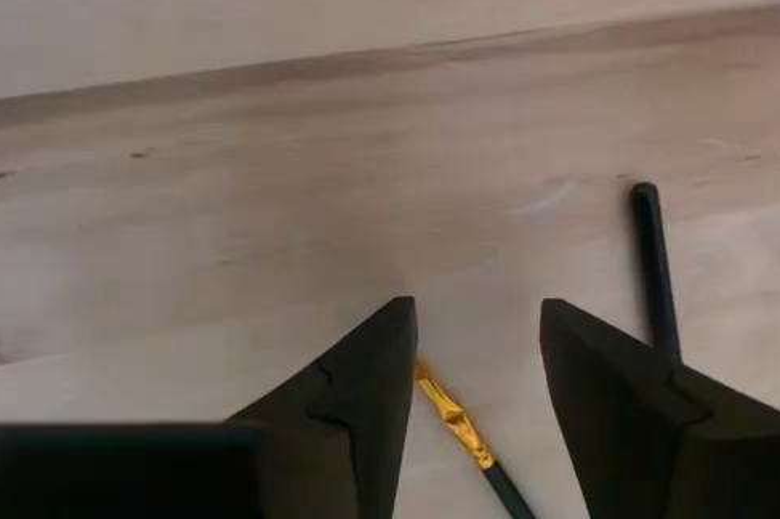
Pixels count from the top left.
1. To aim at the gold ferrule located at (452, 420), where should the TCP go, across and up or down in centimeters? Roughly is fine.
1 cm to the left; 2 cm down.
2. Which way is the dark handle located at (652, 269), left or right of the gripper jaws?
Right.
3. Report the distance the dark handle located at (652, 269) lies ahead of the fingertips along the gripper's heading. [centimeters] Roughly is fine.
1 cm.
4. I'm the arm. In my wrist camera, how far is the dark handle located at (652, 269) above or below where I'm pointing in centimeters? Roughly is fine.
1 cm up.
